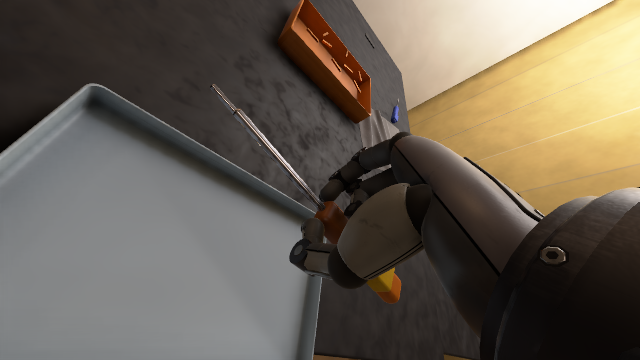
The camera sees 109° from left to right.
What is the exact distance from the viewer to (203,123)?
0.30 metres

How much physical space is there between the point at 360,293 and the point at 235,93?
1.319 ft

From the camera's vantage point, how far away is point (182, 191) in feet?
0.84

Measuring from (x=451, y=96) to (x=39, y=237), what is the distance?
7.782 feet

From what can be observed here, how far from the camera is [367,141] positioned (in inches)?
25.80

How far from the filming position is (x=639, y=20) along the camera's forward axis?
4.275ft

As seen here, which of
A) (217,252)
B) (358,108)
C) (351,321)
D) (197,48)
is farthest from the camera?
(358,108)

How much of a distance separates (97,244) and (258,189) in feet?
0.55

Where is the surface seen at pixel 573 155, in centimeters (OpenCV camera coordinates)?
(132.3, -12.8, 121.1)

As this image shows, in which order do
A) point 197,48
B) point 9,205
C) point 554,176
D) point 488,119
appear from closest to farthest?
point 9,205 → point 197,48 → point 554,176 → point 488,119

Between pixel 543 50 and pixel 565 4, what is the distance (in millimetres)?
256

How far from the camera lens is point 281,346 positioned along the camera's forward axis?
279 mm

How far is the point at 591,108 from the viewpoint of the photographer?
125.7cm

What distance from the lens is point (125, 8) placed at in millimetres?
280

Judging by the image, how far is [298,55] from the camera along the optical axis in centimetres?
49.9

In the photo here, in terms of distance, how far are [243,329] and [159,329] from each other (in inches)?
3.25

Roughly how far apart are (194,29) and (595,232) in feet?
1.48

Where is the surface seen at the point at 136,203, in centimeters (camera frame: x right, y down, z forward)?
(-17.5, 2.2, 22.2)

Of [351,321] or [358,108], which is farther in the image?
[358,108]

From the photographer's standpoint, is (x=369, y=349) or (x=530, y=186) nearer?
(x=369, y=349)

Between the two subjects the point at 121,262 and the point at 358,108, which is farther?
the point at 358,108

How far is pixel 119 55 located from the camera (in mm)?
257

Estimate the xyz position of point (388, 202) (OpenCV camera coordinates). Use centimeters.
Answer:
(2.3, 0.8, 7.9)
